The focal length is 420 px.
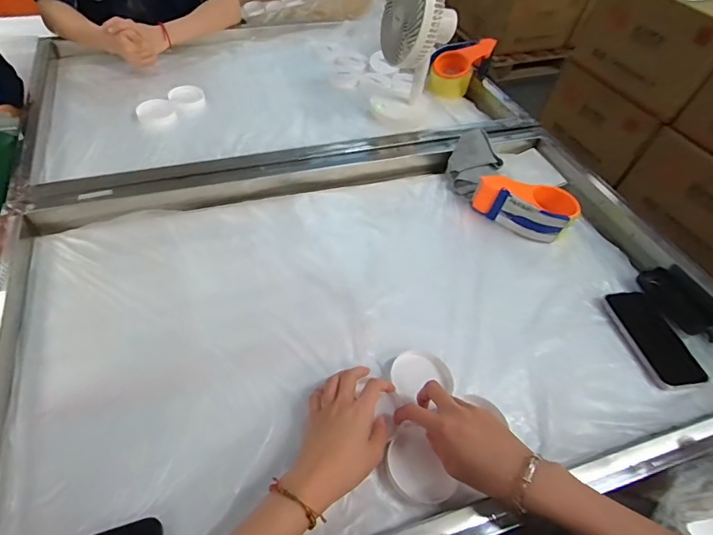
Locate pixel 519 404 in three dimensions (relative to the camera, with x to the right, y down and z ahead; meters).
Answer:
(0.201, 0.171, 0.552)

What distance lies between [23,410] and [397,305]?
0.485m

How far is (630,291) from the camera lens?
27.70 inches

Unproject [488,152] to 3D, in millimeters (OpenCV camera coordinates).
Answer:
(243, -214, 817)

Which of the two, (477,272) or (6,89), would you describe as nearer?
(477,272)

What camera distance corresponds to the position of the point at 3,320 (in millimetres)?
479

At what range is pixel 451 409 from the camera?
0.457 meters

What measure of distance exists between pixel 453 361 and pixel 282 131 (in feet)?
1.904

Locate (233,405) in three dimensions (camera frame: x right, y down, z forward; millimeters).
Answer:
(-149, 166, 493)

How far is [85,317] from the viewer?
1.739ft

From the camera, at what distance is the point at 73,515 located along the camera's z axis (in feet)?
1.274

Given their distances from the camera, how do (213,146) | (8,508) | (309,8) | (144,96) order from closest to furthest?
(8,508)
(213,146)
(144,96)
(309,8)

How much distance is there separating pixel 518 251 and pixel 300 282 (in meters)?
0.369

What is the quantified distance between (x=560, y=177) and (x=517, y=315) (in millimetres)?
383

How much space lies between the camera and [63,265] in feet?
1.886

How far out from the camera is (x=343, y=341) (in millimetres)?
571

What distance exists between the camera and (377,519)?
440 mm

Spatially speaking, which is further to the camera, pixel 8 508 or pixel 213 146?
pixel 213 146

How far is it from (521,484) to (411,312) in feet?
0.866

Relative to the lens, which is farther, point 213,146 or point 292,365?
point 213,146

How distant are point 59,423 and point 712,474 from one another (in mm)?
680

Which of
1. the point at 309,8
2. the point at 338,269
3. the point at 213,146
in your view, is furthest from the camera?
the point at 309,8

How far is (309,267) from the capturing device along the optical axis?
635 mm
